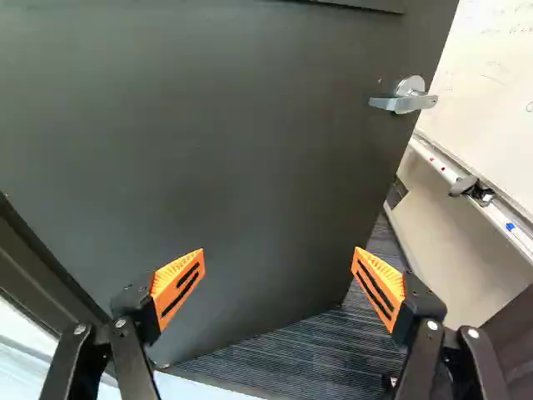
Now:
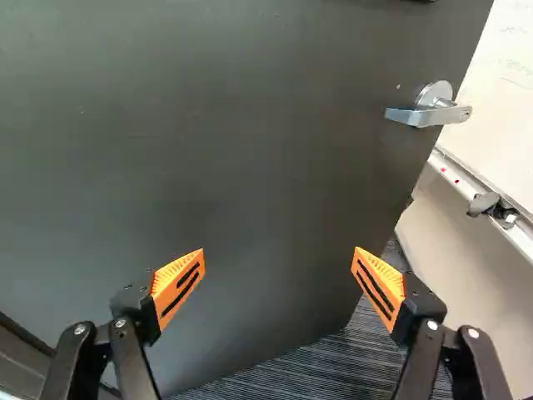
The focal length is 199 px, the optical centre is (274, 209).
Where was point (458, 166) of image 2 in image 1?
[444, 155]
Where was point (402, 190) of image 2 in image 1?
[388, 171]
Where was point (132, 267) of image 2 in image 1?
[169, 224]
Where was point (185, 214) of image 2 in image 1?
[213, 180]
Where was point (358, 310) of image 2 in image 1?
[353, 289]
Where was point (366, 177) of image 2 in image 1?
[356, 155]
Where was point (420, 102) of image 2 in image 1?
[397, 92]
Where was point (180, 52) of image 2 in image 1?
[219, 54]
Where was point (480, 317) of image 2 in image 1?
[462, 291]
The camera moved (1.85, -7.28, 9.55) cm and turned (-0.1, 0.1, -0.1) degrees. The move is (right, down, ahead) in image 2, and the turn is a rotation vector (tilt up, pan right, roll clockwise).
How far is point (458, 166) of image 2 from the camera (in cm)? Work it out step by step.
Match in image 1: (444, 155)
Lens distortion: small
Corrected for the turn = (444, 155) rotated by (0.1, -0.1, 0.1) degrees = (444, 155)
Disparity in x = 444 - 458 = -14 px
Pixels from centre = 444 - 274 = 170 px
Depth = (focal length * move right - pixels from centre * move ahead) / disparity = (199 * 1.85 - 170 * 9.55) / (-14) = (368.15 - 1623.5) / (-14) = -1255.35 / (-14) = 89.7 cm
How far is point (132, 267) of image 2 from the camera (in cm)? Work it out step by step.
Match in image 1: (169, 224)
Lens distortion: small
Corrected for the turn = (169, 224) rotated by (0.1, -0.1, 0.1) degrees = (169, 223)
Disparity in y = 223 - 267 = -44 px
Pixels from centre = 223 - 209 = 14 px
Depth = (focal length * move down - pixels from centre * move ahead) / disparity = (199 * (-7.28) - 14 * 9.55) / (-44) = (-1448.72 - 133.7) / (-44) = -1582.42 / (-44) = 36.0 cm
